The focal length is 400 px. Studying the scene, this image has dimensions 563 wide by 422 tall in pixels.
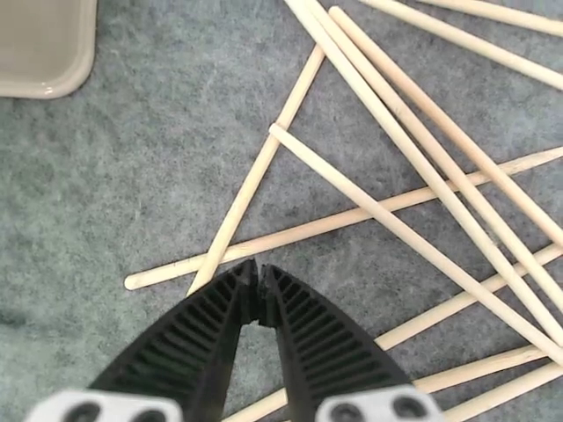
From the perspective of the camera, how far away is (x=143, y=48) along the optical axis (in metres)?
0.171

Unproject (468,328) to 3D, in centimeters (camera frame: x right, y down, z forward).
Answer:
(7.8, 5.0, 16.4)

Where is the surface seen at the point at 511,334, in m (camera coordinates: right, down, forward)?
(0.096, 0.053, 0.165)

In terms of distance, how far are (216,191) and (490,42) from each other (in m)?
0.140

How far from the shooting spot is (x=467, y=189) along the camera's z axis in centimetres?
16.5

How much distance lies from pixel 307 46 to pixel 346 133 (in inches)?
1.66

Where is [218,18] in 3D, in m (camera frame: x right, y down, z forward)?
(-0.025, -0.082, 0.175)

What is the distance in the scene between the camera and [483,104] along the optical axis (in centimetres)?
17.8

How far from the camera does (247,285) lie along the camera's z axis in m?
0.115

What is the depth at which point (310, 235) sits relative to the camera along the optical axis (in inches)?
6.42

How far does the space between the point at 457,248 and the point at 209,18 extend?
0.474 feet

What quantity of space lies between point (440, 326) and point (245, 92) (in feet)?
0.414

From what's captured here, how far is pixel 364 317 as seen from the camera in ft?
0.532

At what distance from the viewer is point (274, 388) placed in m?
0.157

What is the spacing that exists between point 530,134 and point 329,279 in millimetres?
110

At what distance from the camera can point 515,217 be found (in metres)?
0.171

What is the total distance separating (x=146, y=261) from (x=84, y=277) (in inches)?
0.97

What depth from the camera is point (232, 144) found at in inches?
6.62
